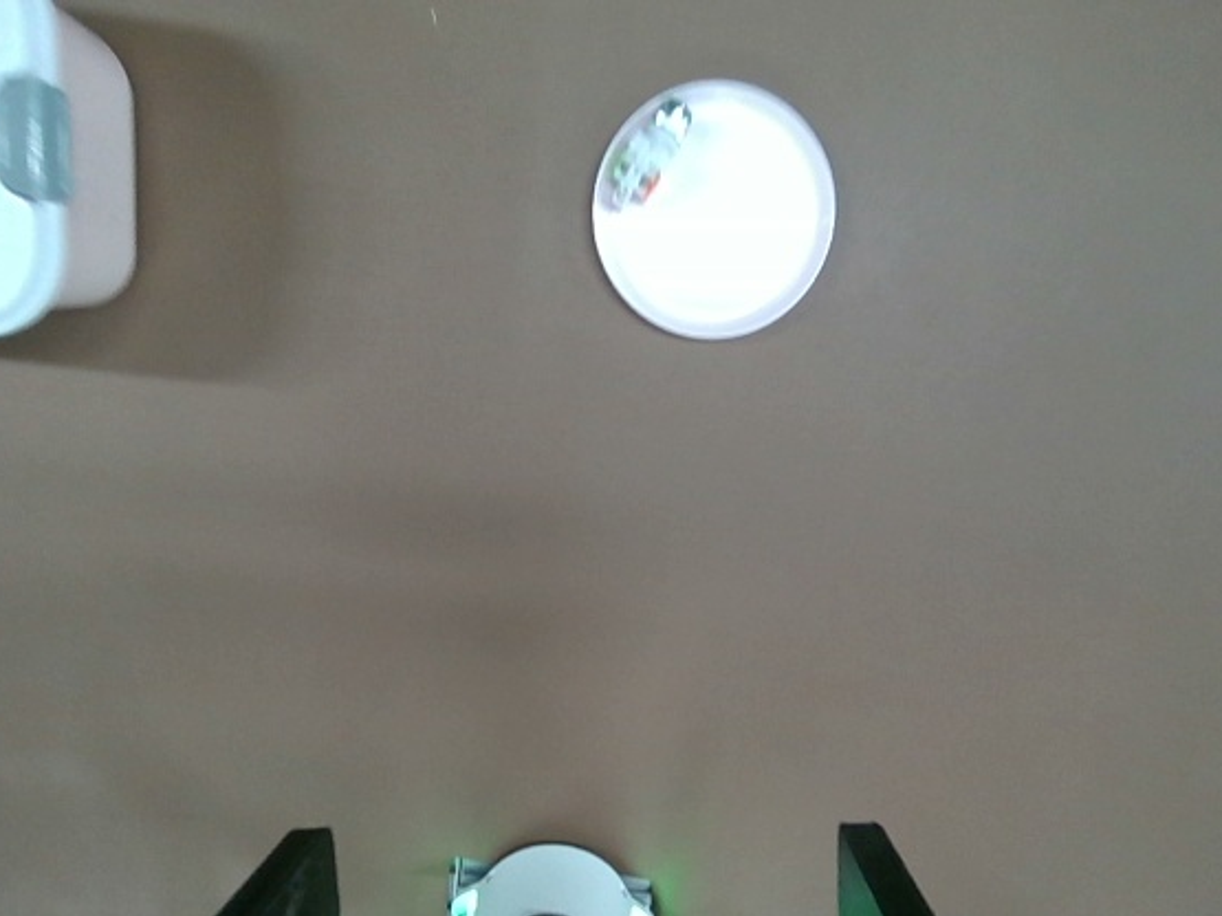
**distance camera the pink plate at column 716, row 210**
Approx. 65.9cm

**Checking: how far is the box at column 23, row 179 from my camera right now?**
Approx. 50.2cm

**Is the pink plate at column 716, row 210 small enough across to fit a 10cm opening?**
No

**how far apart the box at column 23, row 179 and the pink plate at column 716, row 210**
Approx. 45.6cm

